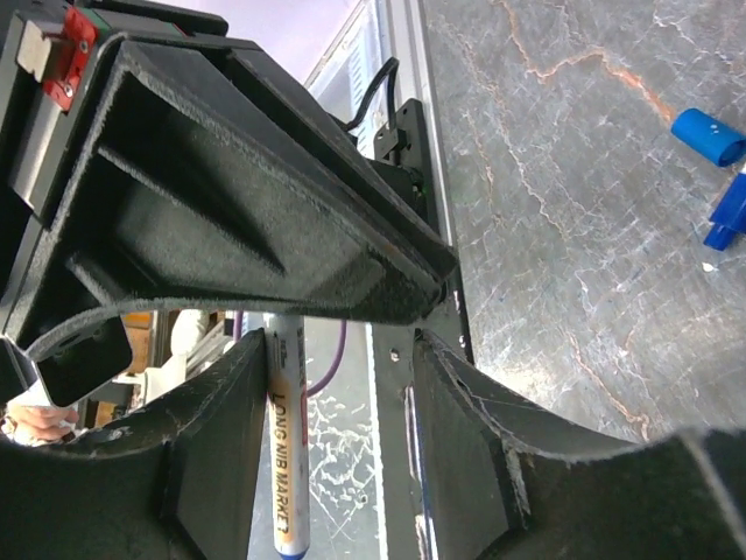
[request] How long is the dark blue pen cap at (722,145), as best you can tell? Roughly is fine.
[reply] about 3 centimeters
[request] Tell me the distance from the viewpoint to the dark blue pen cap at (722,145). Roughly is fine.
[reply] about 22 centimeters
